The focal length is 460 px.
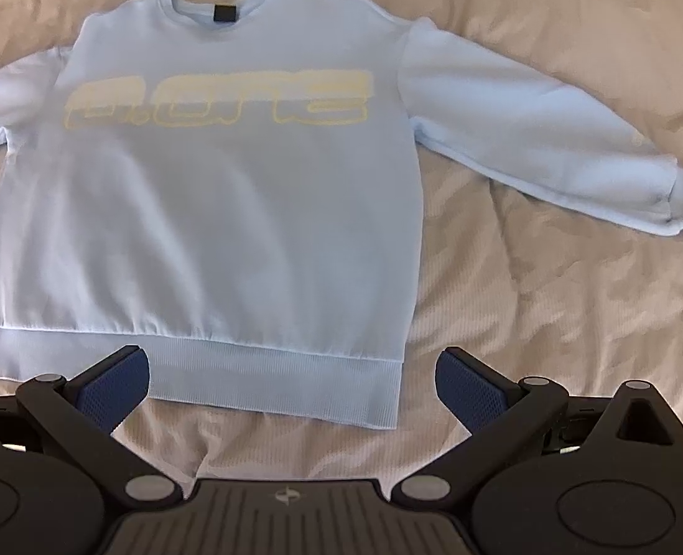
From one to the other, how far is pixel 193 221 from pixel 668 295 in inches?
18.97

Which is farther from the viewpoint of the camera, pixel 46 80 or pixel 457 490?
pixel 46 80

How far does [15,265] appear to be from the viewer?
382mm

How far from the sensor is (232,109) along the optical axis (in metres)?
0.476

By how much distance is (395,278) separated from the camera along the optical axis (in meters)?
0.389

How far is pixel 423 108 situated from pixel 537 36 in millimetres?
205

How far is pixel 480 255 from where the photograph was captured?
16.27 inches

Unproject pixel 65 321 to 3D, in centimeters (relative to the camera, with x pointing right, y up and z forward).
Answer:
(-24.7, -4.4, 36.7)

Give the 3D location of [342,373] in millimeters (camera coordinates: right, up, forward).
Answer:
(2, -77, 370)

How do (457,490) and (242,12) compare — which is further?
(242,12)

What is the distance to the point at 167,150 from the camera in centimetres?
44.2

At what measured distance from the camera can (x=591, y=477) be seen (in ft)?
0.193

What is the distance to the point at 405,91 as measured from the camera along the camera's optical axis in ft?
1.600

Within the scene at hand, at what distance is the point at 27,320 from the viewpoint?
14.38 inches

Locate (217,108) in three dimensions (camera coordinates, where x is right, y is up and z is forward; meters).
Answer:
(-0.134, 0.186, 0.477)

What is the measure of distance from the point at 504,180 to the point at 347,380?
0.254 m

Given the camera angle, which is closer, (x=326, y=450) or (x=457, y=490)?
(x=457, y=490)

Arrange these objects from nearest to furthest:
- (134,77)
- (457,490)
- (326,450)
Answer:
1. (457,490)
2. (326,450)
3. (134,77)

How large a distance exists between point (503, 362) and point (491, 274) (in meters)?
0.079

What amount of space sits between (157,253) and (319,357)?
171 mm

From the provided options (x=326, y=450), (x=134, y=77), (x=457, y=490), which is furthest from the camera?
(x=134, y=77)

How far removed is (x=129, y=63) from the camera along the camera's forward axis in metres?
0.512

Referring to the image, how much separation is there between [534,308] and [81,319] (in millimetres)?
406
